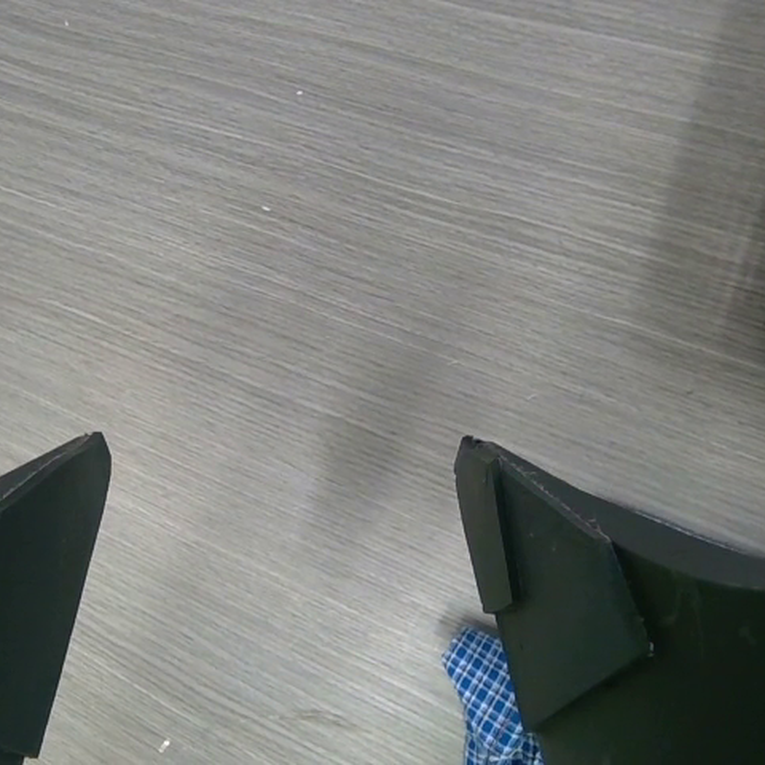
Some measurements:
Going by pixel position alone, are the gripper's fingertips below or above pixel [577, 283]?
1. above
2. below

2

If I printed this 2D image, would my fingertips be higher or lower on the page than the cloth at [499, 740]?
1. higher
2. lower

1

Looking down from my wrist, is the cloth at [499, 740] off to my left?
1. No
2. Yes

1

